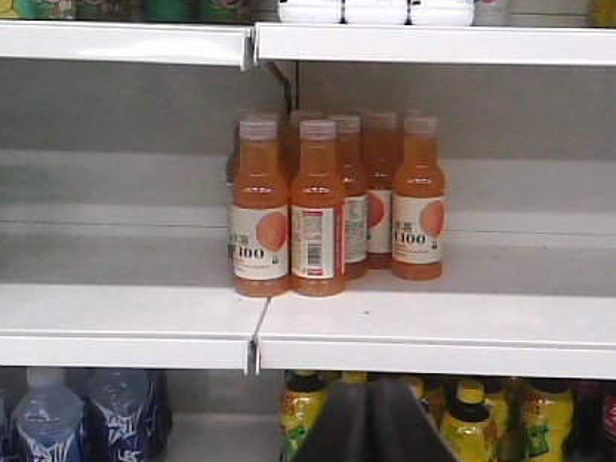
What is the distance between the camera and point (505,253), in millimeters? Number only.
986
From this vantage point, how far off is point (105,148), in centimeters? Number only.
104.8
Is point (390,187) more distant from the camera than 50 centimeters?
Yep
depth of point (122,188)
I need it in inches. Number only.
41.7
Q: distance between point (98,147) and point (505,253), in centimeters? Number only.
58.0
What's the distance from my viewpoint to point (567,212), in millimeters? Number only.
1013
